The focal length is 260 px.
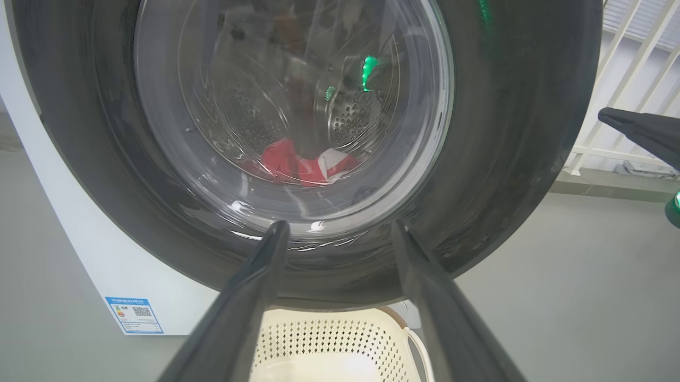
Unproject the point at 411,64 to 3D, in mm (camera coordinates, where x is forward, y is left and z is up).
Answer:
(297, -82, 166)

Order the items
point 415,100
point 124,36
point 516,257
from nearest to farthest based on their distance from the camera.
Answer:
point 124,36, point 415,100, point 516,257

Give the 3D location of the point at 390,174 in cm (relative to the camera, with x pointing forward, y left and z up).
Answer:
(35.8, -6.8, 4.3)

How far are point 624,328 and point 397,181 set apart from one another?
2.898 ft

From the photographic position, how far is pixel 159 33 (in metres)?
0.25

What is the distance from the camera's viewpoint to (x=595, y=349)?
618mm

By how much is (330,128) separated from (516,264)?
84.3 cm

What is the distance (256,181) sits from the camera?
382 mm

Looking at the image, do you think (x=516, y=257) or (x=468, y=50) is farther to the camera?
(x=516, y=257)

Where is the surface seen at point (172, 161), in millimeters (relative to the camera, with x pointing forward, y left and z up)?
(307, 205, 54)

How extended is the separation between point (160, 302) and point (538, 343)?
83.9 cm

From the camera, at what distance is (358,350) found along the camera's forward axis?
52.4 cm

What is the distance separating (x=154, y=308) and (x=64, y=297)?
321 mm

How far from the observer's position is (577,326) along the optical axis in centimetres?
67.7

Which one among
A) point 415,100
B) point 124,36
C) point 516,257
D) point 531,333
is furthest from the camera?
point 516,257

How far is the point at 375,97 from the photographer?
13.26 inches

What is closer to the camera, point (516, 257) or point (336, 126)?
point (336, 126)

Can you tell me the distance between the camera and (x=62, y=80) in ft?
0.71

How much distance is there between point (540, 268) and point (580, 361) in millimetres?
336

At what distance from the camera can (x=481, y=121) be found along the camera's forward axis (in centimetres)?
25.9

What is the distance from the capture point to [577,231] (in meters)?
1.10

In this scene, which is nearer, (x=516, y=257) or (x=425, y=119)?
(x=425, y=119)

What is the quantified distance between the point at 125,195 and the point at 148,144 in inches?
2.56
